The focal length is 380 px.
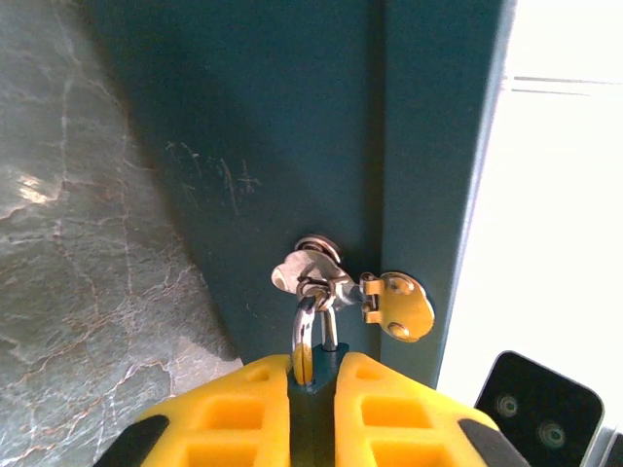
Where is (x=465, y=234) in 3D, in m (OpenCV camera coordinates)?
(0.030, 0.000, 0.071)

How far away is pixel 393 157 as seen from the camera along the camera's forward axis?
69mm

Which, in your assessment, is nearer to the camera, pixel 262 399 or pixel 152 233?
pixel 262 399

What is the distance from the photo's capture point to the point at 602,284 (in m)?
0.57

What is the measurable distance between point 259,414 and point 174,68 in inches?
2.78

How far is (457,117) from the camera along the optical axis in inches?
2.33

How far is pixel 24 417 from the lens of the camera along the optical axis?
87 millimetres

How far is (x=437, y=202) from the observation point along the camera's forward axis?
70mm

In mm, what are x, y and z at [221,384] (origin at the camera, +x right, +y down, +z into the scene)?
(-17, 30, 76)

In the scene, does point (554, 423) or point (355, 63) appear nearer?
point (355, 63)

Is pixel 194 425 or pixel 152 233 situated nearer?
pixel 194 425

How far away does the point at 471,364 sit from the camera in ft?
2.03

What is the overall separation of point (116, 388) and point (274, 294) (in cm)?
5.2

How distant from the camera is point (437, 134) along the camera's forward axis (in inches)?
2.46

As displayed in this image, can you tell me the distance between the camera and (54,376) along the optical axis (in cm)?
9.0

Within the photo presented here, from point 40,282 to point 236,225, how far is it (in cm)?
4.6

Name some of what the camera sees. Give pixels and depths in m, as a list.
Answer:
- padlock [311,399]: 0.078 m

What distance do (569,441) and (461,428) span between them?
106 mm
